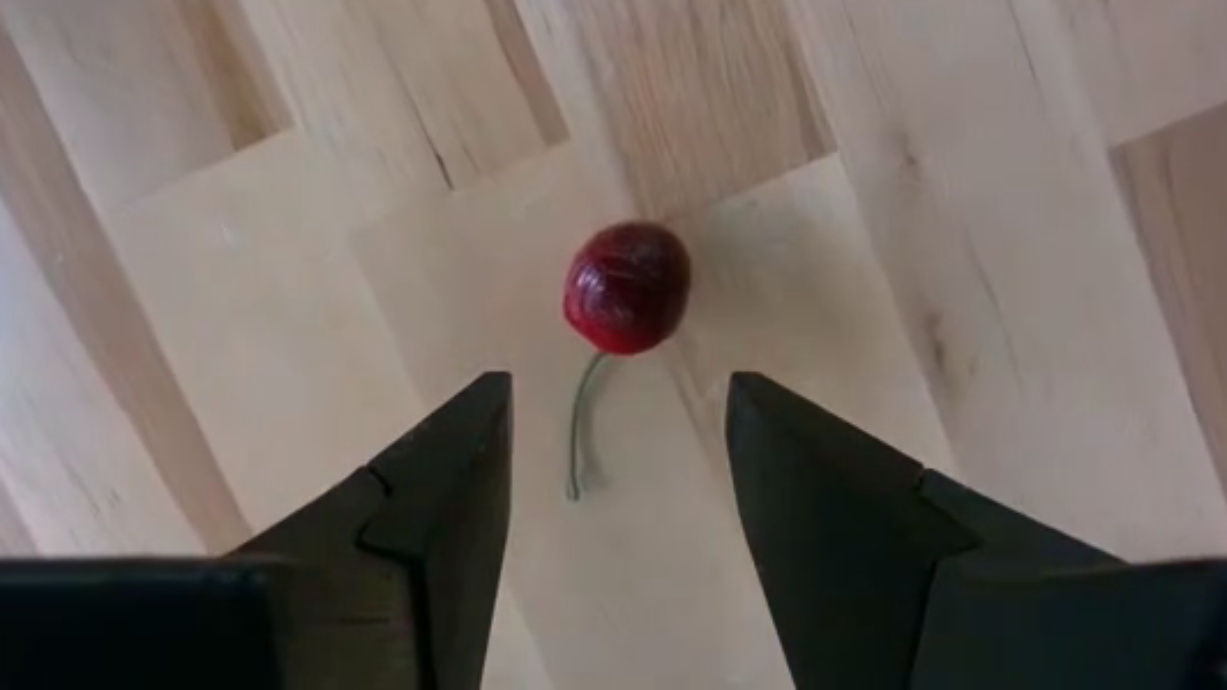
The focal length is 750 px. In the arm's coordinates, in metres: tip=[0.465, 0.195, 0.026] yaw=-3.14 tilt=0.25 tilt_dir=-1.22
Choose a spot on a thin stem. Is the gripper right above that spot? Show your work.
Thin stem: at (577, 402)
Where the gripper would land: (634, 360)
Offset right in the picture ≈ -0.011 m
Offset up in the picture ≈ -0.009 m
Picture right, in the arm's axes = (cos(yaw), sin(yaw)) = (cos(-3.14), sin(-3.14)) = (-1.000, -0.002)
Picture up, in the arm's axes = (-sin(yaw), cos(yaw)) = (0.002, -1.000)
Move = offset right × picture right + offset up × picture up = -0.011 × (-1.000, -0.002) + (-0.009) × (0.002, -1.000) = (0.011, 0.009) m
Target = tip + move = (0.465, 0.195) + (0.011, 0.009) = (0.476, 0.204) m
Length of the move = √(0.011² + 0.009²) = 0.014 m
Lined up (within 0.02 m)? 0.014 < 0.02, so yes
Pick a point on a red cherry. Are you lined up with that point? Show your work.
Red cherry: at (630, 271)
Where the gripper would land: (634, 360)
Offset right in the picture ≈ -0.001 m
Offset up in the picture ≈ 0.019 m
Picture right, in the arm's axes = (cos(yaw), sin(yaw)) = (cos(-3.14), sin(-3.14)) = (-1.000, -0.002)
Picture up, in the arm's axes = (-sin(yaw), cos(yaw)) = (0.002, -1.000)
Move = offset right × picture right + offset up × picture up = -0.001 × (-1.000, -0.002) + 0.019 × (0.002, -1.000) = (0.001, -0.019) m
Target = tip + move = (0.465, 0.195) + (0.001, -0.019) = (0.466, 0.176) m
Length of the move = √(0.001² + (-0.019)²) = 0.019 m
Lined up (within 0.02 m)? 0.019 < 0.02, so yes
